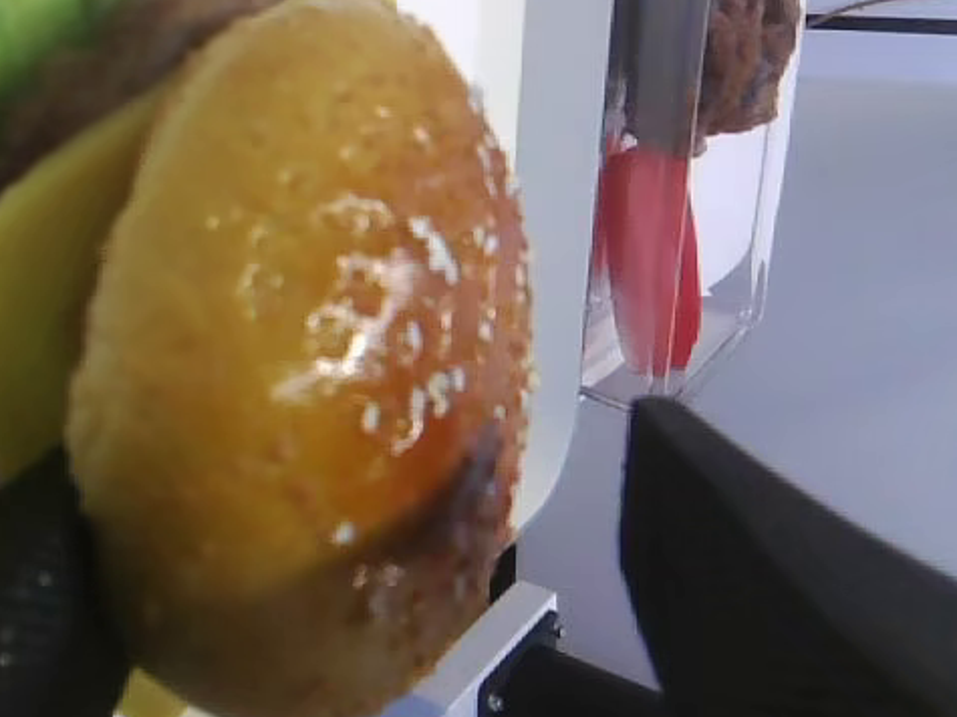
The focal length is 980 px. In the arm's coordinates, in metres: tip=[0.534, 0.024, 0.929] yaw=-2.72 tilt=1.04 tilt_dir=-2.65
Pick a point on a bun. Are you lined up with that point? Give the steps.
Bun: at (311, 351)
Where the gripper would land, going straight down: (391, 510)
Offset right in the image: about -0.025 m
Offset up in the image: about 0.031 m
Image right, in the arm's axes = (cos(yaw), sin(yaw)) = (cos(-2.72), sin(-2.72)) = (-0.912, -0.409)
Image up, in the arm's axes = (-sin(yaw), cos(yaw)) = (0.409, -0.912)
Move = offset right * image right + offset up * image up = -0.025 * (-0.912, -0.409) + 0.031 * (0.409, -0.912) = (0.035, -0.018) m
Target = tip + move = (0.534, 0.024) + (0.035, -0.018) = (0.569, 0.006) m
Length of the move = sqrt(0.035^2 + (-0.018)^2) = 0.039 m
Lined up (within 0.02 m)? 0.039 >= 0.02, so no
